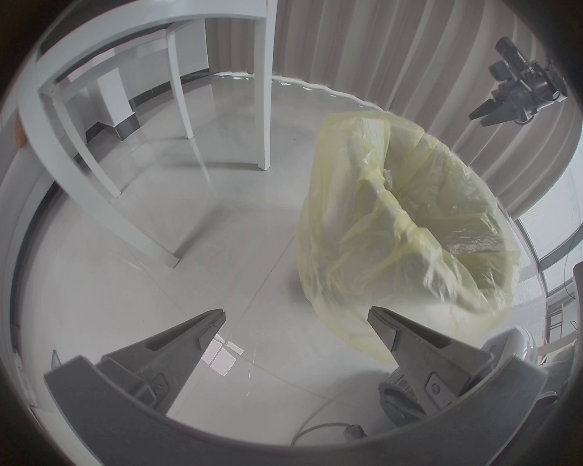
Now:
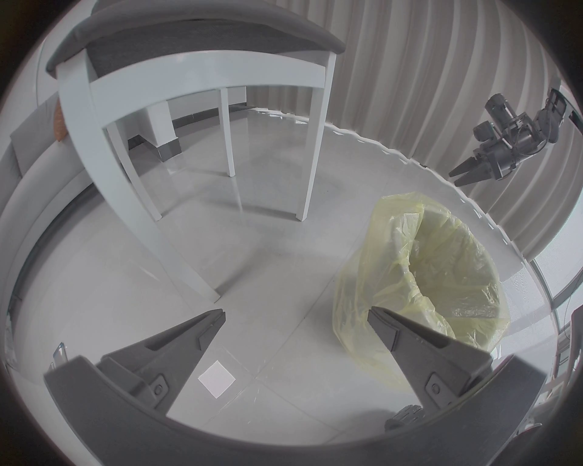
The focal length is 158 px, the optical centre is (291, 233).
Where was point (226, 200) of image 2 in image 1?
[184, 162]
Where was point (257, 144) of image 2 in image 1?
[219, 105]
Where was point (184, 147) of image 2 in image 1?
[143, 121]
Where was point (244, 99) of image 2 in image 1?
[206, 65]
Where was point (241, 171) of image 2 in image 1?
[200, 132]
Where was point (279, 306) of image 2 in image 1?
[242, 263]
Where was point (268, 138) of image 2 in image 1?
[231, 98]
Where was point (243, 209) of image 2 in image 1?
[201, 167]
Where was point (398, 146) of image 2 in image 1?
[374, 98]
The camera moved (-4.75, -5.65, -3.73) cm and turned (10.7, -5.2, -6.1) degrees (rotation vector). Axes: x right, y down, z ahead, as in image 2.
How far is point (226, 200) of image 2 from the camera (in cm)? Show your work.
Match in image 1: (184, 162)
Lens distortion: too large to triangulate
Depth by eye ≈ 49.0 cm
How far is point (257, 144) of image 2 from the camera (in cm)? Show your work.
Match in image 1: (219, 105)
Lens distortion: too large to triangulate
Depth by eye ≈ 78.8 cm
